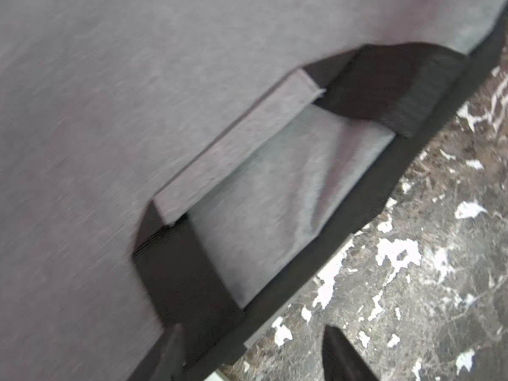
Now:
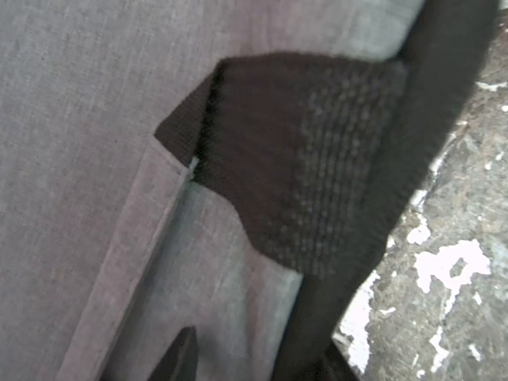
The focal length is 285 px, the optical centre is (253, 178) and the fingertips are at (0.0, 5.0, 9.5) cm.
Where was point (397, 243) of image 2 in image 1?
[371, 228]
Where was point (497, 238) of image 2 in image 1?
[428, 244]
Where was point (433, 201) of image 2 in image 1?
[399, 209]
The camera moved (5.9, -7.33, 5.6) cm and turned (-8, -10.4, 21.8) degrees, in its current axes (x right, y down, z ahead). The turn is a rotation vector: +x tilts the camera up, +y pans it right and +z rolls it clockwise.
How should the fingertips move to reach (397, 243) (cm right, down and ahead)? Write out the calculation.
Same point in image 1: (371, 228)
Lens distortion: small
Corrected for the turn = (371, 228) rotated by (8, 10.4, -21.8) degrees = (439, 129)
Parallax in y = 129 - 243 = -114 px
Pixels from centre = 129 - 178 = -49 px
Depth = (focal length * move down - pixels from centre * move ahead) / parallax = (285 * (-7.33) - (-49) * 5.6) / (-114) = (-2089.05 - (-274.4)) / (-114) = -1814.65 / (-114) = 15.9 cm
Right of the camera: about 8.0 cm
Down from the camera: about 3.4 cm
Offset = (right, down, depth) - fingertips = (8.0, 3.4, 15.9) - (0.0, 5.0, 9.5) = (8.0, -1.6, 6.4) cm
Between the fingers? no
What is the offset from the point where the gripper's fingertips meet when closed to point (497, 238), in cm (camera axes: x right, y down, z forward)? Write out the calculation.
Same point in image 1: (428, 244)
Lens distortion: small
Corrected for the turn = (428, 244) rotated by (8, 10.4, -21.8) degrees = (513, 121)
Parallax in y = 121 - 238 = -117 px
Pixels from centre = 121 - 178 = -57 px
Depth = (focal length * move down - pixels from centre * move ahead) / parallax = (285 * (-7.33) - (-57) * 5.6) / (-117) = (-2089.05 - (-319.2)) / (-117) = -1769.85 / (-117) = 15.1 cm
Right of the camera: about 13.0 cm
Down from the camera: about 3.0 cm
Offset = (right, down, depth) - fingertips = (13.0, 3.0, 15.1) - (0.0, 5.0, 9.5) = (13.0, -2.0, 5.6) cm
Between the fingers? no
